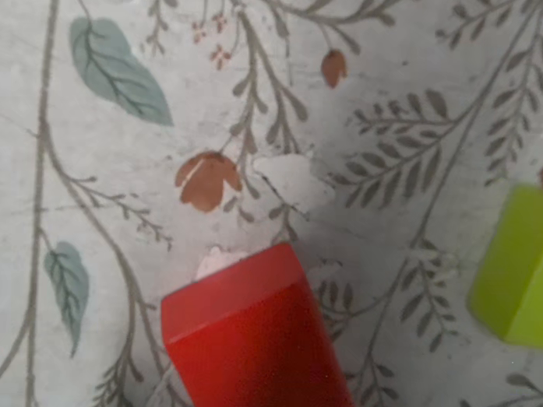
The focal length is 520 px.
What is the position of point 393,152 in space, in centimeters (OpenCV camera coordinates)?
(2.5, -1.1, 11.3)

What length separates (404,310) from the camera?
5.05 inches

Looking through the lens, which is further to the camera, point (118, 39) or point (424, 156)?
point (424, 156)

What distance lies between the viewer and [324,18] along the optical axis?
0.325ft

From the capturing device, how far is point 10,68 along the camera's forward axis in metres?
0.090

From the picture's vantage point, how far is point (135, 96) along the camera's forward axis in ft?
0.316

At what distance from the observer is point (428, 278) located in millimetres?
126

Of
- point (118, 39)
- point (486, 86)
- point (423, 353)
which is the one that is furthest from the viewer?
point (423, 353)

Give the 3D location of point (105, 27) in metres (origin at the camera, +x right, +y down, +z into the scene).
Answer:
(-0.030, -0.030, 0.091)

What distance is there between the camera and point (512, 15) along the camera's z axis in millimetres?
108

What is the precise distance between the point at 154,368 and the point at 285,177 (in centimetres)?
4.9

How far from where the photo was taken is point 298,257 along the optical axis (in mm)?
116

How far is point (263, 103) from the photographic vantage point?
0.336ft

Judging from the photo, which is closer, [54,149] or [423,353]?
[54,149]

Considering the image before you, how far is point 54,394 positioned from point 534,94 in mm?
121

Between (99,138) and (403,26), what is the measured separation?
0.207ft

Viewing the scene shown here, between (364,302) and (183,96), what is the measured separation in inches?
2.42

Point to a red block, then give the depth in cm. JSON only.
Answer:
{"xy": [266, 393], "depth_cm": 10.7}
